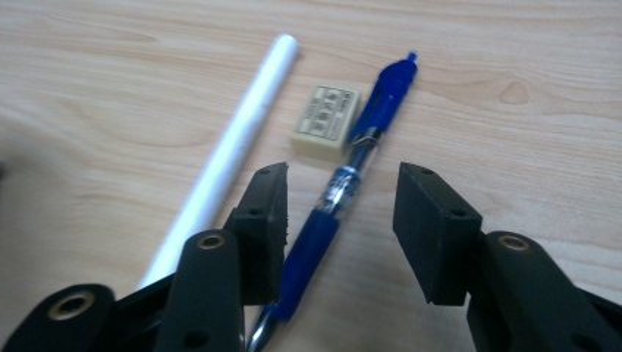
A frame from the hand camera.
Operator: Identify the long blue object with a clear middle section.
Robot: It is a blue pen.
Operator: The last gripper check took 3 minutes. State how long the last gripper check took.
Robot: The last gripper check took 3 minutes.
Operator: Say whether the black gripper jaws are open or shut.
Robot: Open
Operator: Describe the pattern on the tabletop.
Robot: Pale wood grain
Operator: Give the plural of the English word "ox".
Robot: Oxen
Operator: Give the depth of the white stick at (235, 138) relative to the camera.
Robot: about 5.4 inches
